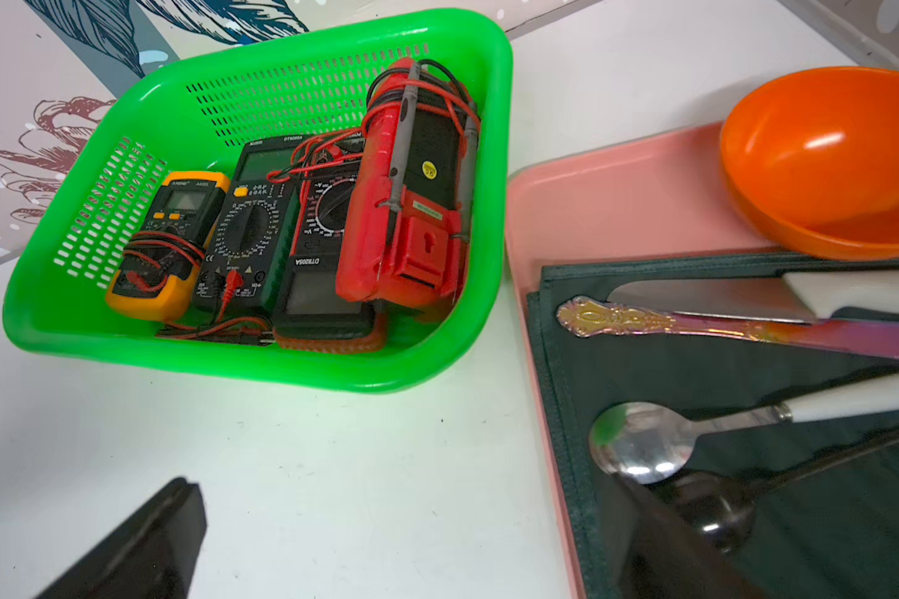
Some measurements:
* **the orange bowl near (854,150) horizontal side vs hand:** Right.
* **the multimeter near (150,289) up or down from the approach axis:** Down.
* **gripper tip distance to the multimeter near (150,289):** 32.3 cm.
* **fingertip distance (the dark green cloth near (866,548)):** 23.8 cm.
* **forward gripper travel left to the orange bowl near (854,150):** 17.9 cm.
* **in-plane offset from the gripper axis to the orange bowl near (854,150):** 26.0 cm to the right and 3.5 cm up.
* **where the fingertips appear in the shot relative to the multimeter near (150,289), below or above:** Below.
